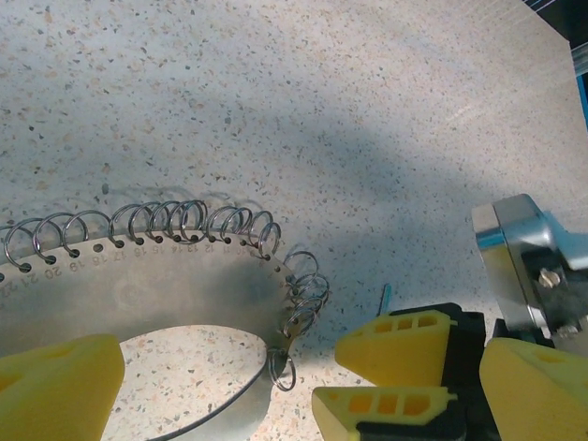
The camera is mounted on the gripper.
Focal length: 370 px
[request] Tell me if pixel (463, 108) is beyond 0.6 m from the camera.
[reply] no
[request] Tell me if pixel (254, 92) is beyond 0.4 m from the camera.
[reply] no
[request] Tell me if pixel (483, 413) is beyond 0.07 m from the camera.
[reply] yes
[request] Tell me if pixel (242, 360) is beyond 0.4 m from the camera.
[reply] no
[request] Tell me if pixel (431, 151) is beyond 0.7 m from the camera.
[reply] no
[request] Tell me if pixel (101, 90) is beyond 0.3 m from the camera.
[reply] no
